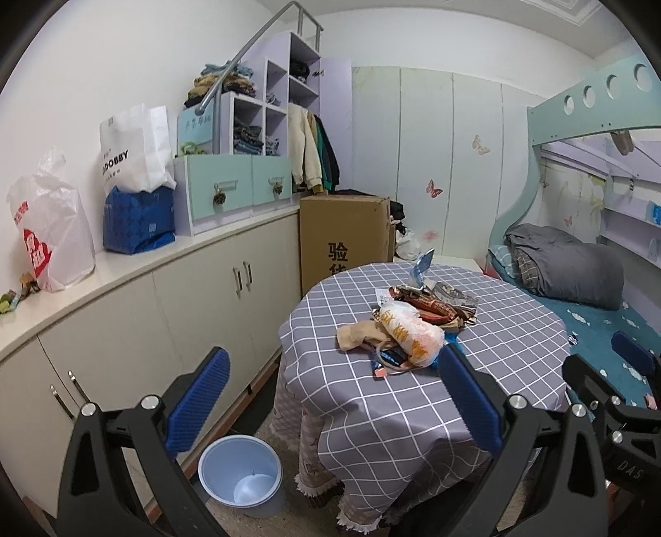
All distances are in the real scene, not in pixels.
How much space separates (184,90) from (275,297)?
47.84 inches

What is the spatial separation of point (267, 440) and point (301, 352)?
2.537ft

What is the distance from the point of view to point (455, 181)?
5.258 ft

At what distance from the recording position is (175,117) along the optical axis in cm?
88.6

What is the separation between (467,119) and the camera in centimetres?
139.5

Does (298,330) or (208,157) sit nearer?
(298,330)

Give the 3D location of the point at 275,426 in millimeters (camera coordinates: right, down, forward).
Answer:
(-154, 406, 586)

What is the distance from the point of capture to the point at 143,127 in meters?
0.54

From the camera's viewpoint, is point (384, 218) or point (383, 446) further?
point (384, 218)

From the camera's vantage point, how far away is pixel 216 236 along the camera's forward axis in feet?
2.61

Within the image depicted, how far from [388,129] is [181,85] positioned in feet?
4.63

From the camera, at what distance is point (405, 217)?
1.82 meters

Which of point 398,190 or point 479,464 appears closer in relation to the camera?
point 479,464

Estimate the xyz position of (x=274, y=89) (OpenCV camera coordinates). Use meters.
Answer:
(-0.348, -1.108, 1.183)

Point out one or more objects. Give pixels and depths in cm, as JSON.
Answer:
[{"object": "upright blue packet", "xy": [421, 266], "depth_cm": 43.5}, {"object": "crumpled tan wrapper", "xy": [359, 337], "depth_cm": 34.7}, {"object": "long white cabinet", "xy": [123, 313], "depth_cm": 46.9}, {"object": "light blue bin", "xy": [242, 474], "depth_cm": 64.1}, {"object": "cardboard box", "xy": [345, 235], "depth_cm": 128.1}, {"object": "grey checked cloth", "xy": [495, 355], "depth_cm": 32.9}]

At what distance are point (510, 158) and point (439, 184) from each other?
625 millimetres

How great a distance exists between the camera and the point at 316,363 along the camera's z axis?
13.34 inches

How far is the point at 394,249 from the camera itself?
166.5cm
